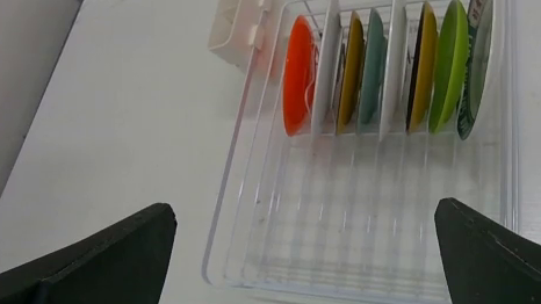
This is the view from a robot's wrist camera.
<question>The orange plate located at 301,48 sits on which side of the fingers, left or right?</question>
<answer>Left</answer>
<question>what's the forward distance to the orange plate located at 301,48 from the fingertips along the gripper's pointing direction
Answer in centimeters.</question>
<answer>33.6 cm</answer>
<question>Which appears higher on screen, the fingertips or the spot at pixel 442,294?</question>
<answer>The fingertips</answer>
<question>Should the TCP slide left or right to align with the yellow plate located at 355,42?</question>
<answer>Right</answer>
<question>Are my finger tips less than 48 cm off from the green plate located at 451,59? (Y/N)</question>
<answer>Y</answer>
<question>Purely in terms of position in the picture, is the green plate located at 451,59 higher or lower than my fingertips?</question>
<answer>Higher</answer>
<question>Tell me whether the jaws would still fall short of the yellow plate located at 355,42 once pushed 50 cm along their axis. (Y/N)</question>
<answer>N</answer>
